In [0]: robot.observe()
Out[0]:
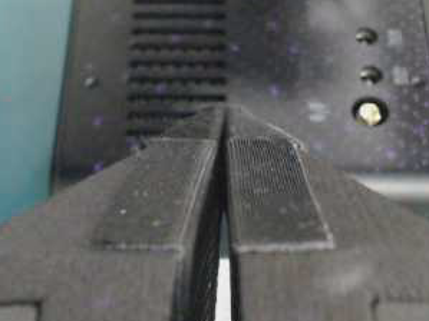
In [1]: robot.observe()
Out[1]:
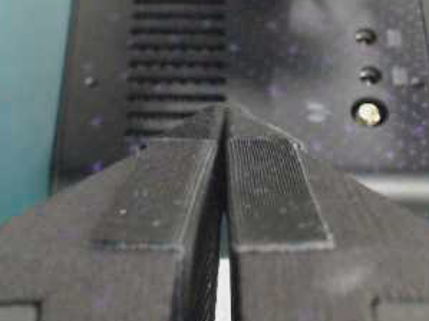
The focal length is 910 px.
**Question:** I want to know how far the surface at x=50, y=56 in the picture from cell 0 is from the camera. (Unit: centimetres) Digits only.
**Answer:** 53.0

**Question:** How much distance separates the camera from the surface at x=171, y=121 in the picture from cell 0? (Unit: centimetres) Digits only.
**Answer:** 27.3

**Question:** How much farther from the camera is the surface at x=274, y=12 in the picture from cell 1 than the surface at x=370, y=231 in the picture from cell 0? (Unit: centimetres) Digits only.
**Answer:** 19.5

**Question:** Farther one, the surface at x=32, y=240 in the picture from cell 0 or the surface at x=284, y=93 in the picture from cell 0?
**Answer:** surface at x=284, y=93 in the picture from cell 0

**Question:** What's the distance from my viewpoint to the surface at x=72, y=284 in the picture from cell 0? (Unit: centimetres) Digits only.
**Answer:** 8.8

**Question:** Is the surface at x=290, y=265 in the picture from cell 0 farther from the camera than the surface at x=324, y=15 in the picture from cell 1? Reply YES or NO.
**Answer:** NO

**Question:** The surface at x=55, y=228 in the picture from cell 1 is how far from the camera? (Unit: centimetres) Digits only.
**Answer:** 10.0

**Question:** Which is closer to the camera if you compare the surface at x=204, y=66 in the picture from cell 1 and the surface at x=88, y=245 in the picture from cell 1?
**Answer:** surface at x=88, y=245 in the picture from cell 1

